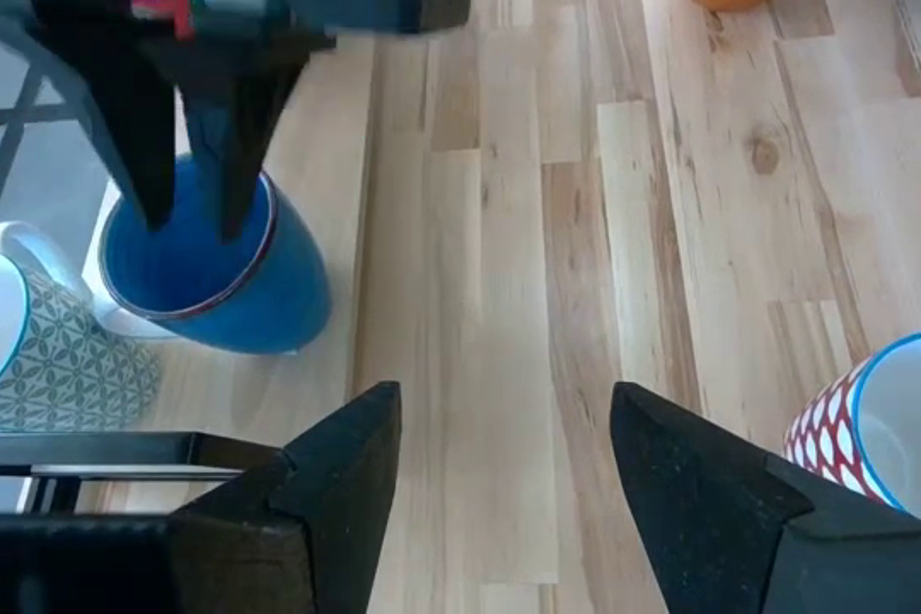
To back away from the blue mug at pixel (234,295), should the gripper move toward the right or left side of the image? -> Right.
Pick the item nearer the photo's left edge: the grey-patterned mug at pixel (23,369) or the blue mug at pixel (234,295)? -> The grey-patterned mug.
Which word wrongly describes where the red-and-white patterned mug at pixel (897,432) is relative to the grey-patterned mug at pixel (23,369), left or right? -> Left.
